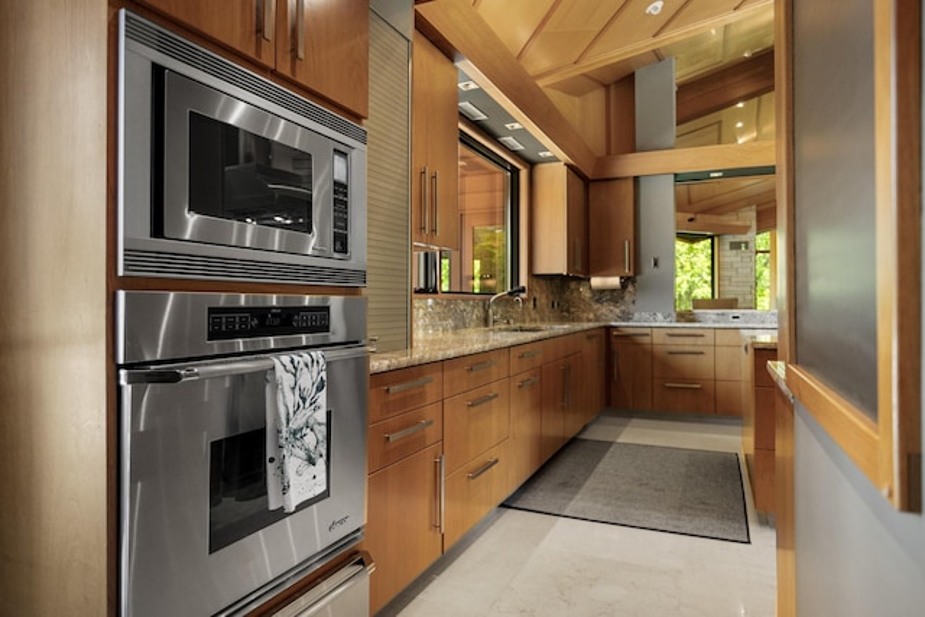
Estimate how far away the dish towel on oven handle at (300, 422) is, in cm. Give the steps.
Edges: (296, 352), (295, 511)
True span ≈ 36.8 cm
Apparent span = sqrt((296 - 295)^2 + (511 - 352)^2) = 159 px
Focal length ≈ 570 px
Depth = focal length * true span / apparent span = 570 * 36.8 / 159 = 131.9 cm
